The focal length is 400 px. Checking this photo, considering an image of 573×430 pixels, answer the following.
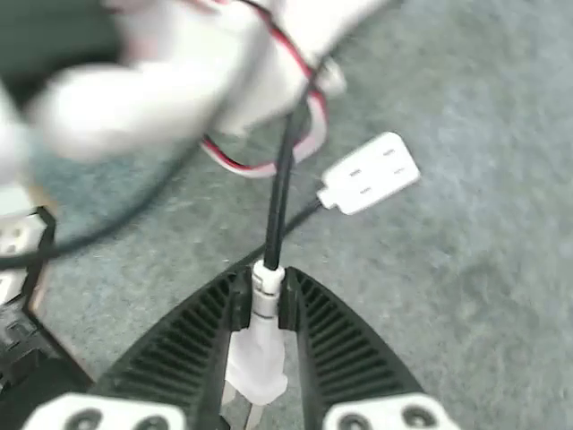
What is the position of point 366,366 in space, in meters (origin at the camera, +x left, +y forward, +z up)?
(-0.015, 0.088, -0.033)

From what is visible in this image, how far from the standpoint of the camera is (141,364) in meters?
0.086

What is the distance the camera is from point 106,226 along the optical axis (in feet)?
0.806

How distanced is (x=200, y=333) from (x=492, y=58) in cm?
24.2

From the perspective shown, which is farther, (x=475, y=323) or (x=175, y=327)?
(x=475, y=323)

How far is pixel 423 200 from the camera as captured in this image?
257mm

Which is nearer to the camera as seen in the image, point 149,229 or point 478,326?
point 149,229

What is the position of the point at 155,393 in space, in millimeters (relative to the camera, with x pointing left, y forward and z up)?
(27, 78, -34)

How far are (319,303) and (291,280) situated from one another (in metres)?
0.012

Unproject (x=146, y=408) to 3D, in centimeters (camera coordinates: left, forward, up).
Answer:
(2.7, 7.2, -3.4)

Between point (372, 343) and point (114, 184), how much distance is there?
20.1 cm

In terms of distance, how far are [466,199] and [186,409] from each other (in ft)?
0.751

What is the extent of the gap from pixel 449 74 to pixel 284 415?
9.55 inches

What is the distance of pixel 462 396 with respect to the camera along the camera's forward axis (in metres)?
0.280

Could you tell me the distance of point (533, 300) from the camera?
272 mm

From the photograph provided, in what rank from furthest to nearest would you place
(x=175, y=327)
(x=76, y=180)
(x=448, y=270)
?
(x=448, y=270), (x=76, y=180), (x=175, y=327)

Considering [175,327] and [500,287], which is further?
[500,287]

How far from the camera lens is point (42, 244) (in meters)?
0.241

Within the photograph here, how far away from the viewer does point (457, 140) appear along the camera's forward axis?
0.253m

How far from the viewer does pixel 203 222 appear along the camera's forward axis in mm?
249

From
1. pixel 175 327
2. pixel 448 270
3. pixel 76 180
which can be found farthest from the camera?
pixel 448 270

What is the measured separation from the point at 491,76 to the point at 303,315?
0.711 feet

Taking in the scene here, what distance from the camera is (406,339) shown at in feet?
0.887
